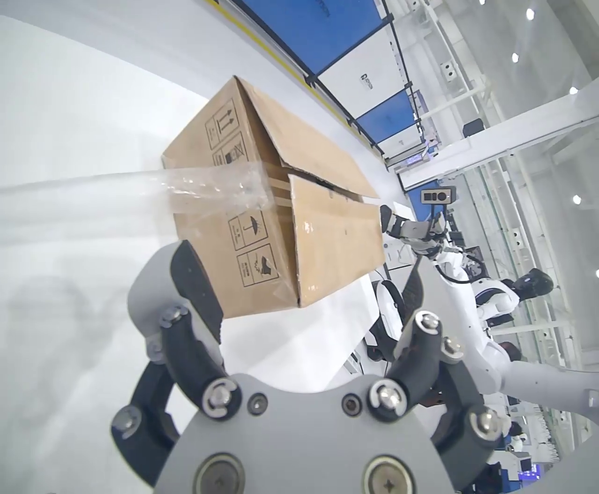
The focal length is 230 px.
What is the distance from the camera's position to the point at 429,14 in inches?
154.05

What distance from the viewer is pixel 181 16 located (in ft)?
4.120

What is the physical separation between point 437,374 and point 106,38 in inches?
60.22

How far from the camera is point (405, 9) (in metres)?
3.969

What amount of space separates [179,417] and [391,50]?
11.841 feet

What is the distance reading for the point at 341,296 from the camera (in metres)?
0.603

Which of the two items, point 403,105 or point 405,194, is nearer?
point 403,105

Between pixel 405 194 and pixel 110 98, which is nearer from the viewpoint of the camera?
pixel 110 98

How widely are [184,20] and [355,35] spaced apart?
182.8 cm

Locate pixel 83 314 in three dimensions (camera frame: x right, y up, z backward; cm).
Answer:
(-20.7, -6.3, -19.5)

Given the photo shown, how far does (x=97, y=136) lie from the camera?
0.240 m

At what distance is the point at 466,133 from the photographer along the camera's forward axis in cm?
484.2

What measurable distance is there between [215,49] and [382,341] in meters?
2.499

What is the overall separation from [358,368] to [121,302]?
1814 mm

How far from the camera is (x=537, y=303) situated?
14.798 ft

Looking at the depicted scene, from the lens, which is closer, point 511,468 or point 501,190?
point 511,468

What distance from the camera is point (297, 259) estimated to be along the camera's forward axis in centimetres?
19.2

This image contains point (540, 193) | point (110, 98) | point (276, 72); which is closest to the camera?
point (110, 98)

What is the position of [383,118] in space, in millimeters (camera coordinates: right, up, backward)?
(1336, 2238, -3832)

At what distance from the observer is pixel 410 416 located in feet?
0.180

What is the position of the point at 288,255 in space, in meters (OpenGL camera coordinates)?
(-0.015, -0.007, -0.203)

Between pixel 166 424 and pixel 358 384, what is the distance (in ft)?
0.207

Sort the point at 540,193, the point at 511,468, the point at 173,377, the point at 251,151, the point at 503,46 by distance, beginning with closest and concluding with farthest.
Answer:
the point at 173,377
the point at 251,151
the point at 511,468
the point at 503,46
the point at 540,193
